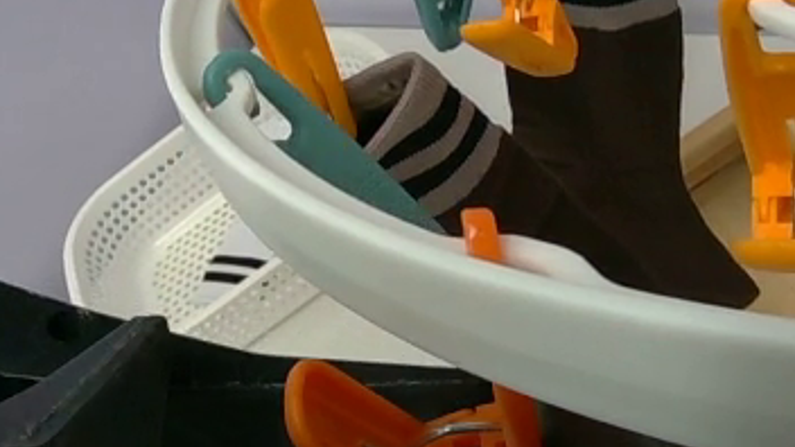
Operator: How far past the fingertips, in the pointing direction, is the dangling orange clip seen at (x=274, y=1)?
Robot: 3.5 in
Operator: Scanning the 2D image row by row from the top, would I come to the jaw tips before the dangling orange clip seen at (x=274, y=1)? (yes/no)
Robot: no
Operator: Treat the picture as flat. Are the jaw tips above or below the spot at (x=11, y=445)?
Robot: above
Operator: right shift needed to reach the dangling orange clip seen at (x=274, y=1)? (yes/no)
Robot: no
